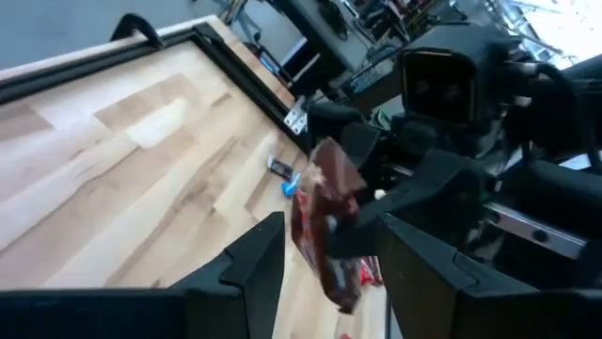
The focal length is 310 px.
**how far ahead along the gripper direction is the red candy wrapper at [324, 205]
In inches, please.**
0.6 inches

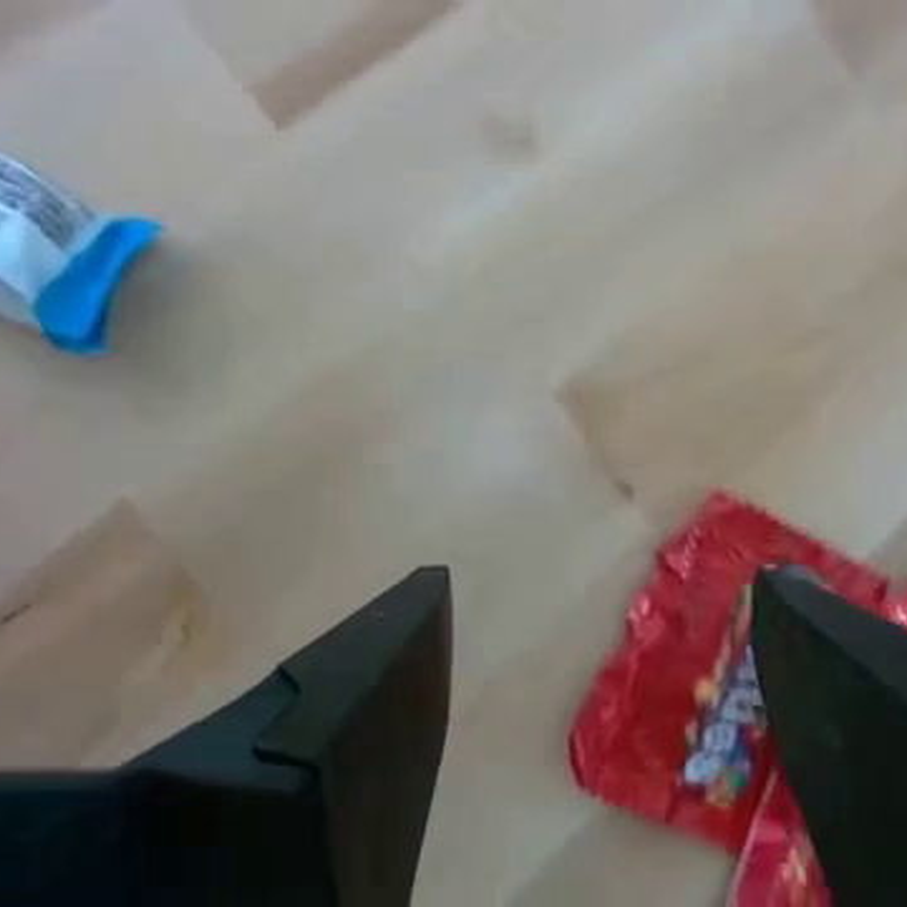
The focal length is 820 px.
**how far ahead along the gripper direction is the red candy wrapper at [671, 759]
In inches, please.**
2.8 inches

